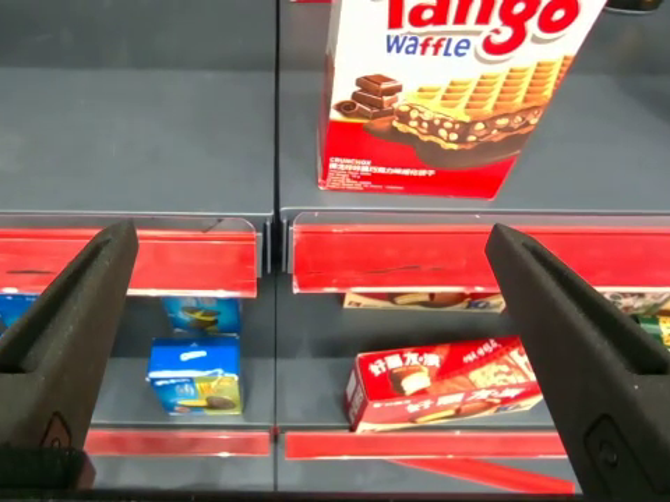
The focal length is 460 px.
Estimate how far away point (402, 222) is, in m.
0.244
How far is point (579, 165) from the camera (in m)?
0.268
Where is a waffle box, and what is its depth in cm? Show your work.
Position in the image: (447, 69)
Edges: (324, 99), (550, 99)
Size in the image = 550 - 324 = 226 px
Physical size ~ 9.7 cm
Depth = focal length * physical size / size in the image = 460 * 9.7 / 226 = 19.7 cm
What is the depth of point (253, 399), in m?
0.569
